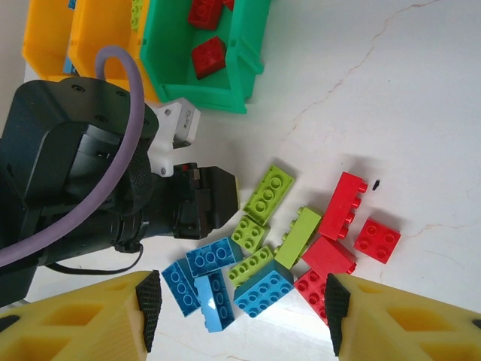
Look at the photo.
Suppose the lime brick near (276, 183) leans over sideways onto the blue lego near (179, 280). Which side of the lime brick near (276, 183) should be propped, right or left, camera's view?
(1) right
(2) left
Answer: 2
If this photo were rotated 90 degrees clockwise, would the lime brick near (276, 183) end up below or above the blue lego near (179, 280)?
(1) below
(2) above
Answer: 1
